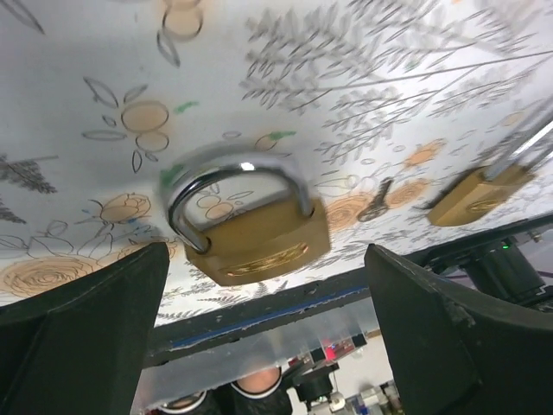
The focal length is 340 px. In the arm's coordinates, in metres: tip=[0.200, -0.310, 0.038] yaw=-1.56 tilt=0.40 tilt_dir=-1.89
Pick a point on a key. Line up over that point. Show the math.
Key: pixel (378, 200)
Going straight down, the gripper lands at: (264, 246)
Error right in the picture ≈ 0.074 m
Error up in the picture ≈ -0.023 m, after correcting for the viewing angle (in raw pixels, the point is above the landing spot)
Picture right, in the arm's axes = (cos(yaw), sin(yaw)) = (cos(-1.56), sin(-1.56)) = (0.011, -1.000)
Picture up, in the arm's axes = (-sin(yaw), cos(yaw)) = (1.000, 0.011)
Move = error right × picture right + error up × picture up = 0.074 × (0.011, -1.000) + (-0.023) × (1.000, 0.011) = (-0.022, -0.074) m
Target = tip + move = (0.200, -0.310) + (-0.022, -0.074) = (0.178, -0.384) m
Distance to move = √((-0.022)² + (-0.074)²) = 0.077 m
Lined up before moving (within 0.02 m)? 0.077 ≥ 0.02, so no
